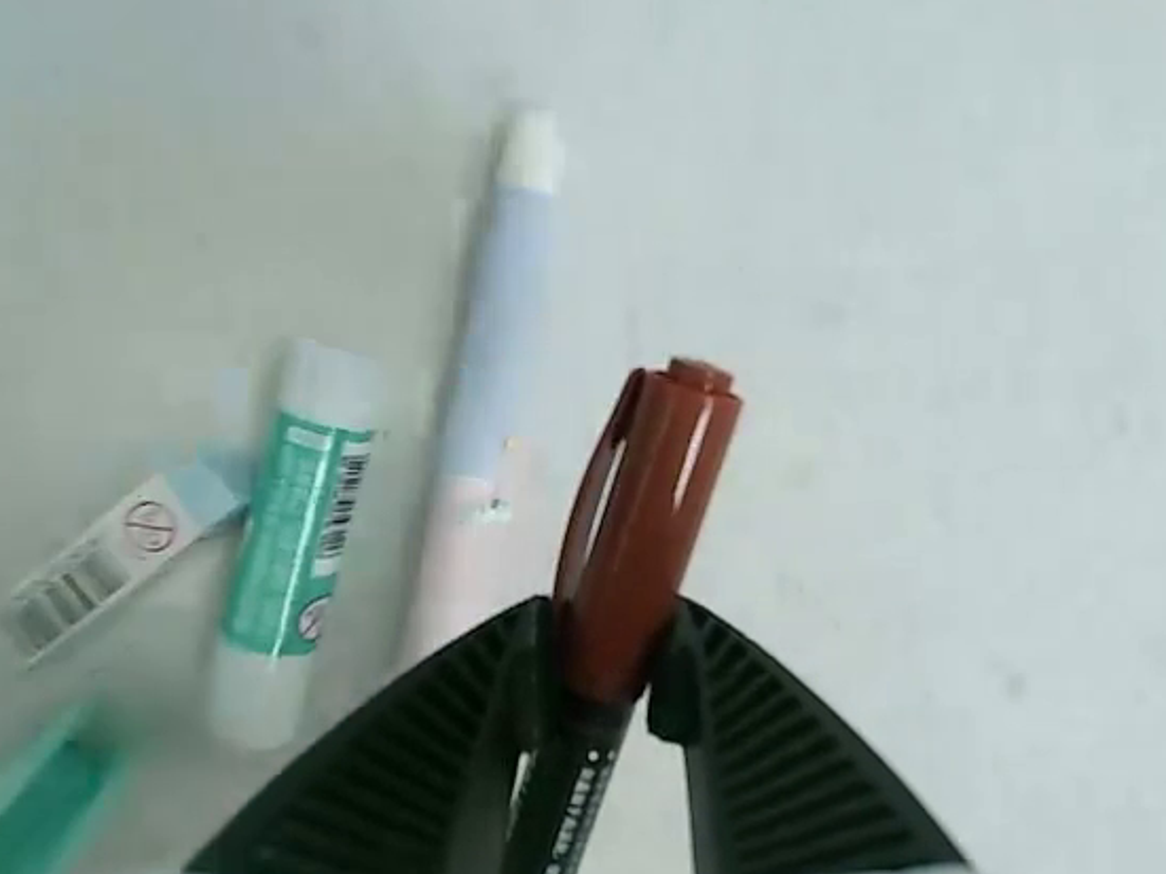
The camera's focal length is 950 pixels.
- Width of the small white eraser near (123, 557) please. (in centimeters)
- 1.6 centimeters
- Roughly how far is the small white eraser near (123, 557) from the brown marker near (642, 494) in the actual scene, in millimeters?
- 137 millimeters
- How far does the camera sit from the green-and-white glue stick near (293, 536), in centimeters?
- 19.1 centimeters
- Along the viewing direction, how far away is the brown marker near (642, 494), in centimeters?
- 12.5 centimeters
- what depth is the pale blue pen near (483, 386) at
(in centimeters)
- 20.4 centimeters
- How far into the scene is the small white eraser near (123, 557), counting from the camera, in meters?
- 0.204 meters
